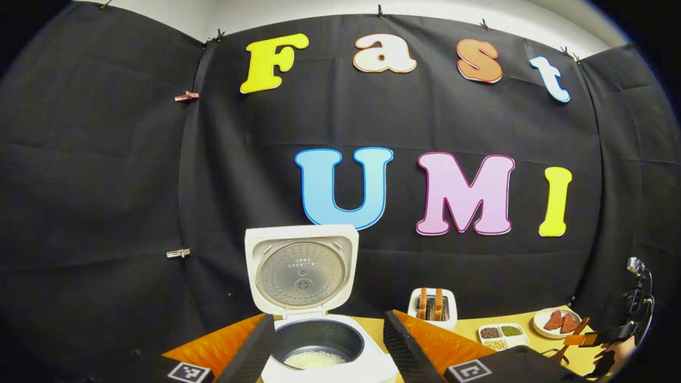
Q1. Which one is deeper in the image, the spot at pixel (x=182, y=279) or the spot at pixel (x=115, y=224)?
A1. spot at pixel (x=182, y=279)

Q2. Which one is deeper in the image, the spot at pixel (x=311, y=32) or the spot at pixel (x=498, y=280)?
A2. spot at pixel (x=311, y=32)

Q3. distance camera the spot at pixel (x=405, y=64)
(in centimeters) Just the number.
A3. 77.7

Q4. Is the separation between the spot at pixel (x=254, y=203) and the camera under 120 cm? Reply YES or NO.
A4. YES.

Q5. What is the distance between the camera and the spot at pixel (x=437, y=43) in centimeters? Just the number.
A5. 75.8

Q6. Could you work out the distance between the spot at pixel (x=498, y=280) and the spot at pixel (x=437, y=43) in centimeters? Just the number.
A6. 106.4

